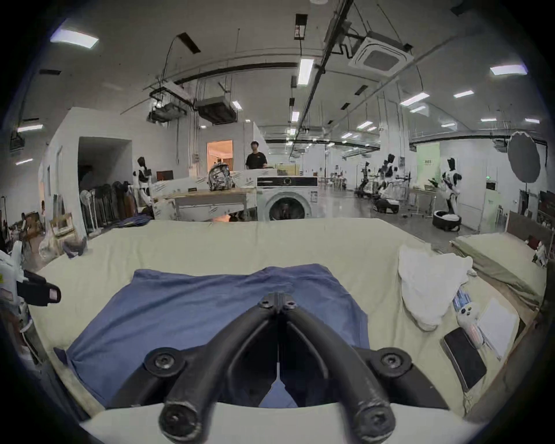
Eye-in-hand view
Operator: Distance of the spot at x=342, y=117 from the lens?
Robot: Roughly 664 cm.
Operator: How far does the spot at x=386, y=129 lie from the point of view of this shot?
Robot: Roughly 486 cm.
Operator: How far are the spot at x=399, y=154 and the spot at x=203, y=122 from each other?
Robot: Roughly 802 cm.
